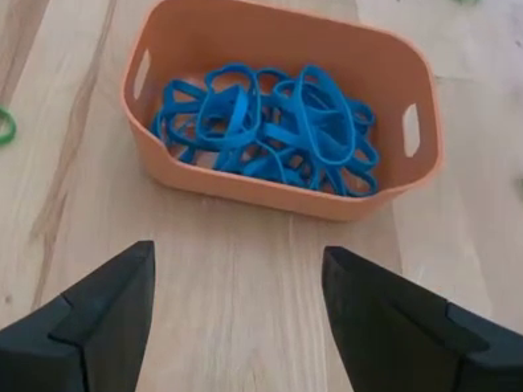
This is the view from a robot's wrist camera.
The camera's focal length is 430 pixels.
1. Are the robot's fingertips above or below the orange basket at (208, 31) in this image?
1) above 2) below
2
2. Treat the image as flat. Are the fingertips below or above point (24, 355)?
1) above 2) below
1
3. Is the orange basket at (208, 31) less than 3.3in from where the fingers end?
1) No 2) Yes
1
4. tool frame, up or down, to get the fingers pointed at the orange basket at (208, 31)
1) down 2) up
2
